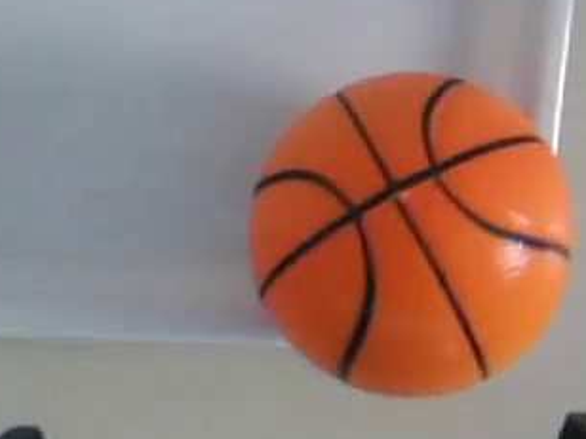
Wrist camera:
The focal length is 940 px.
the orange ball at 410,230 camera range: 148mm
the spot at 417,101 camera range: 159mm
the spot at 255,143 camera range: 206mm
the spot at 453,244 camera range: 148mm
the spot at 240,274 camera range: 209mm
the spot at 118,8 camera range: 203mm
